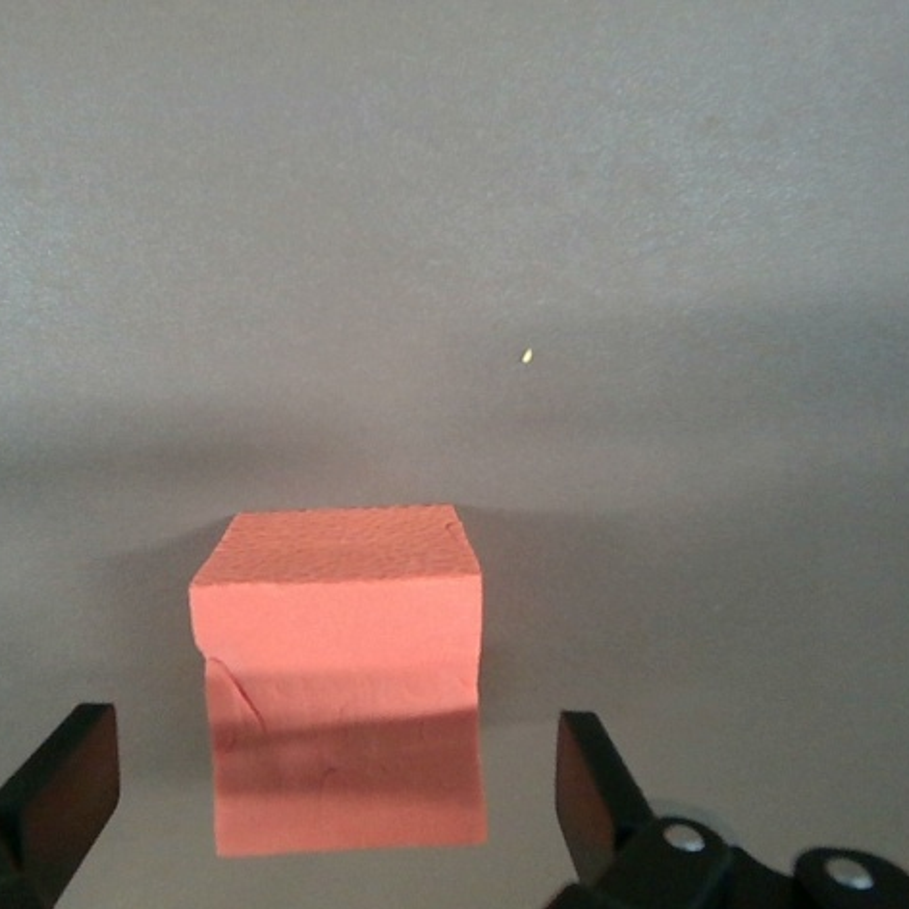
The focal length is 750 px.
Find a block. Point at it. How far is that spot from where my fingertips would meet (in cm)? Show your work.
Where the fingertips would meet: at (338, 752), depth ≈ 16.4 cm
Block: at (334, 617), depth ≈ 14.5 cm
Ahead = object depth - fingertip depth = 14.5 - 16.4 = -1.9 cm
Right of the fingertips ≈ 0.0 cm
Down from the fingertips ≈ -3.4 cm
Distance = √(ahead² + right² + down²) = √((-1.9)² + 0.0² + (-3.4)²) = 3.9 cm
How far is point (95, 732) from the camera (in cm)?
13.9
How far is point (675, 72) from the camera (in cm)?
17.9
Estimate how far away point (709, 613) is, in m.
0.21
